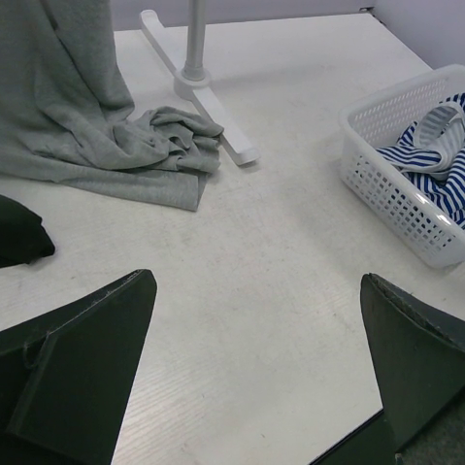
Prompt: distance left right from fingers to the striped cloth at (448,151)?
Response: Right by 23.4 cm.

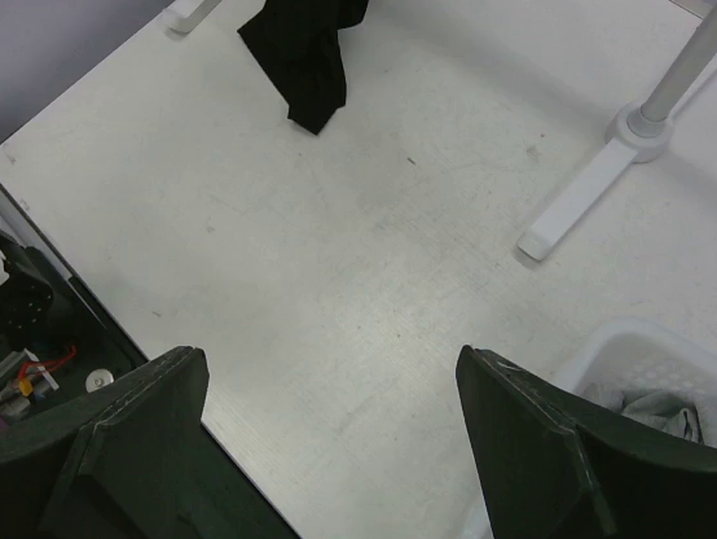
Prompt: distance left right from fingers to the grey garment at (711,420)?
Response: Right by 26.9 cm.

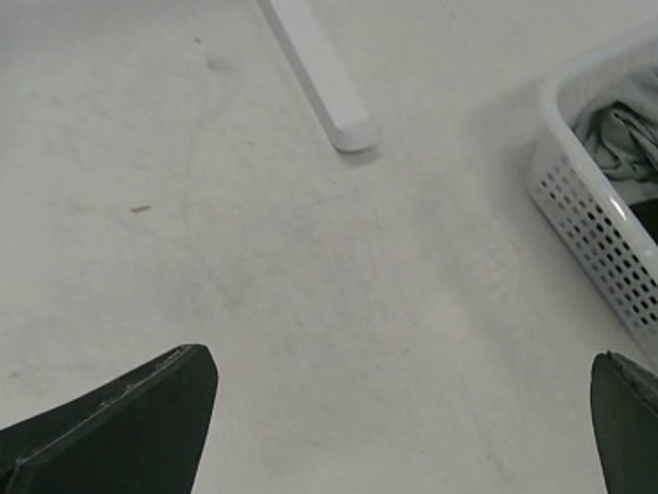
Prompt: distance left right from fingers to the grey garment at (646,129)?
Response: Right by 16.5 cm.

